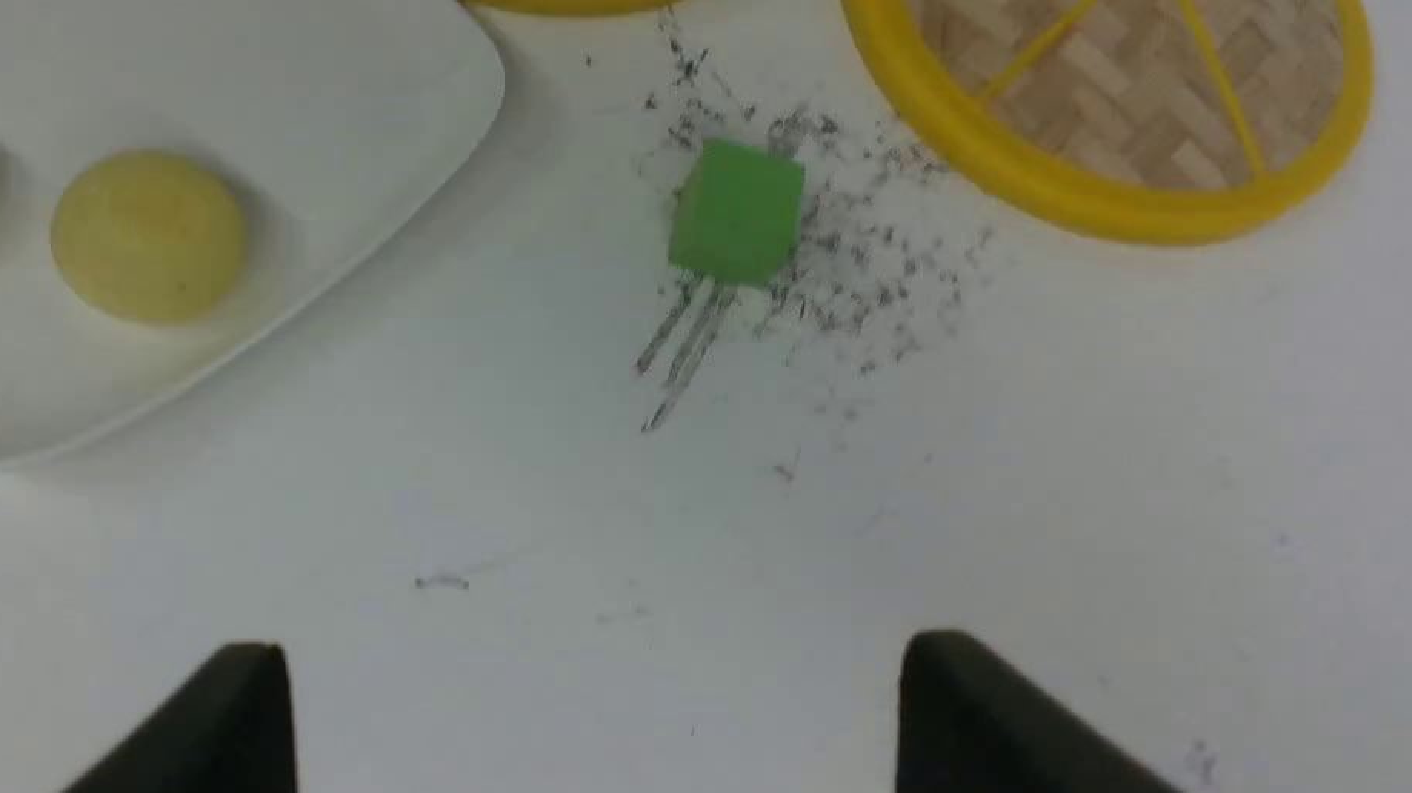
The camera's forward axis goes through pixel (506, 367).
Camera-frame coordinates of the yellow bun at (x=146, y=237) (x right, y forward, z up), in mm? -101, 390, 38
